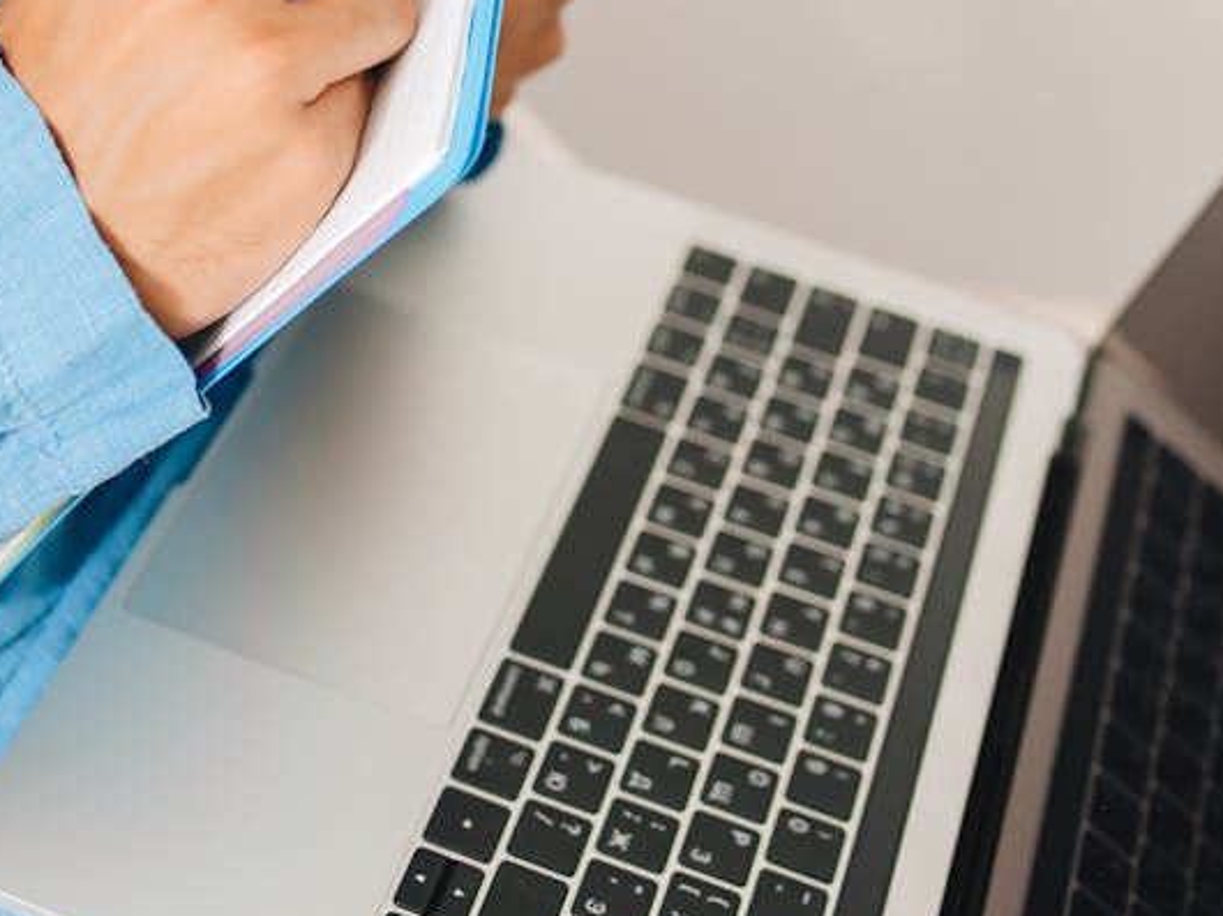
camera depth of the laptop keyboard @ 707,702 (centimeters)	69.9
deeper of the keyboard key @ 587,545 and the shirt cuff @ 40,273	keyboard key
